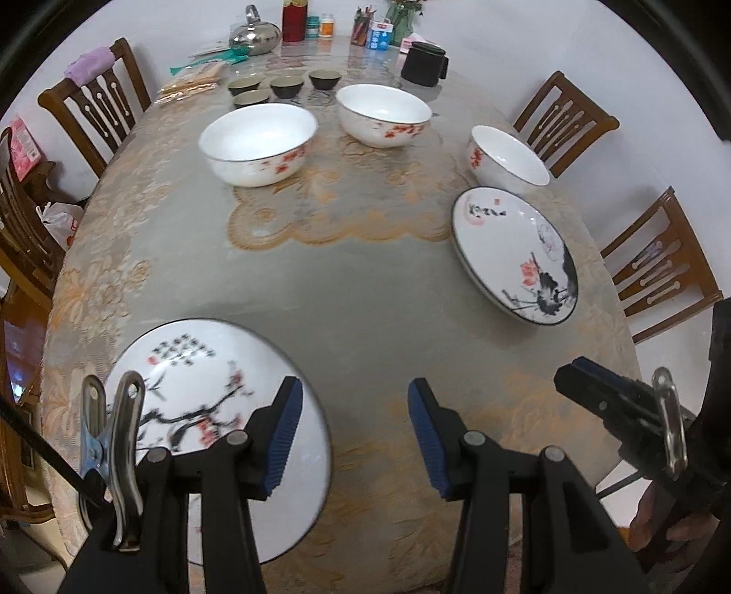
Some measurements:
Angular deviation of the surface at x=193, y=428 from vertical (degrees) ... 89°
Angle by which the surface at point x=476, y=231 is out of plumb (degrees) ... 80°
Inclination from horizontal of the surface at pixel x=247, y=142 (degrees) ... 41°
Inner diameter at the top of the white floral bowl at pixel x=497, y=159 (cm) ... 12 cm
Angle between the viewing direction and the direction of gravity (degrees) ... 27°
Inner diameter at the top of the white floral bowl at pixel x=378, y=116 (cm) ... 12 cm
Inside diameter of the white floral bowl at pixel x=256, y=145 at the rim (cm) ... 12 cm
